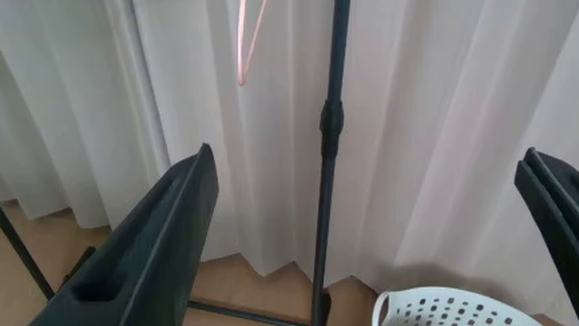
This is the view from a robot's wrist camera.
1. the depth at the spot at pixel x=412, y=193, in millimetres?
1028 millimetres.
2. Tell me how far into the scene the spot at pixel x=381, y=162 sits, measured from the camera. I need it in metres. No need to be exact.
I'd say 1.06 metres.
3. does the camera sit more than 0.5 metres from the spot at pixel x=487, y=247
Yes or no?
Yes.
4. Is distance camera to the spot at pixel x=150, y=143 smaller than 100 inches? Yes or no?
Yes.
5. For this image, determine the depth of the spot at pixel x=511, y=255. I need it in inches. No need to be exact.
Somewhere near 45 inches.
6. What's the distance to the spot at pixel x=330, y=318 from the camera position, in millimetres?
Estimated at 1303 millimetres.
